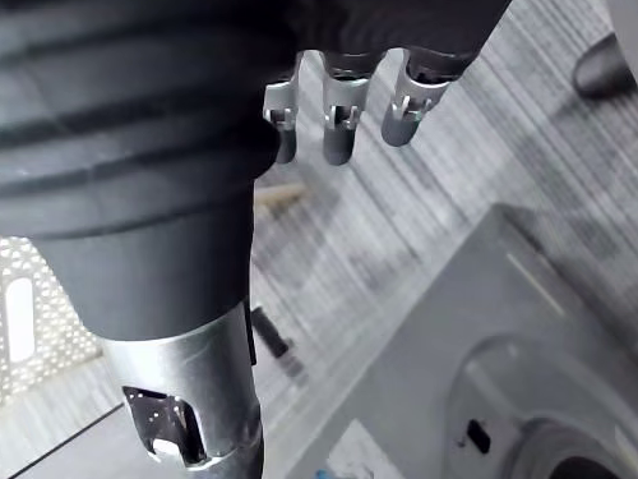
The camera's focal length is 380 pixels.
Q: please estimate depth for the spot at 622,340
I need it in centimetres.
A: about 60.2 cm
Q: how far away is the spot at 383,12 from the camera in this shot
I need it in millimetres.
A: about 77 mm
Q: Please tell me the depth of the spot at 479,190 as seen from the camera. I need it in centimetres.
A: about 62.6 cm
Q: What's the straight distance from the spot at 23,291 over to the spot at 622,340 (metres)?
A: about 0.771 m
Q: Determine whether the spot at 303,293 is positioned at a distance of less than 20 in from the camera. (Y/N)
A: N
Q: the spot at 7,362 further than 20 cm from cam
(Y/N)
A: Y
